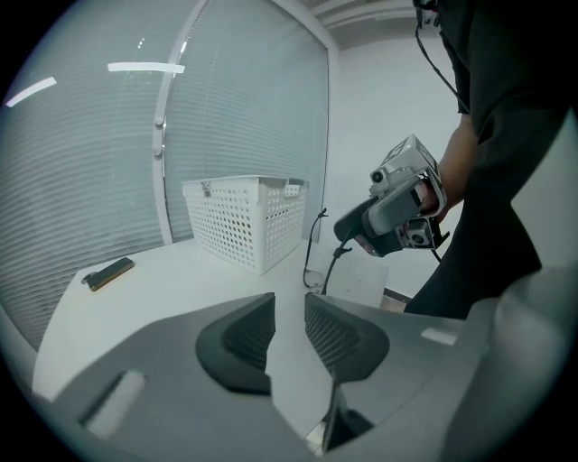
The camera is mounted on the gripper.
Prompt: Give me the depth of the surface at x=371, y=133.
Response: 77.4 centimetres

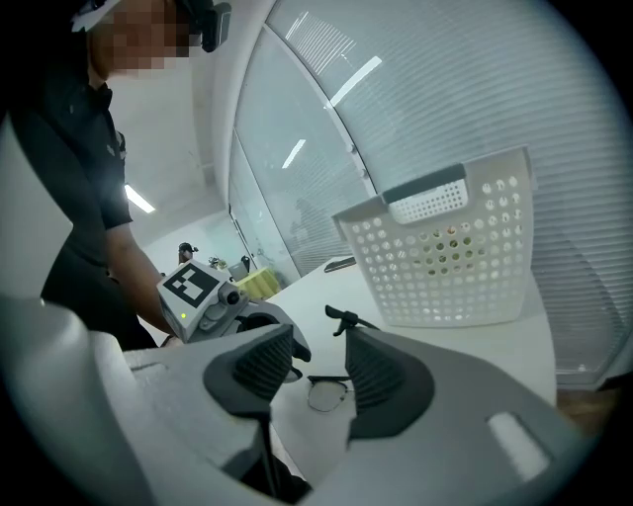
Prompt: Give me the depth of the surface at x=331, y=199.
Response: 75.1 centimetres

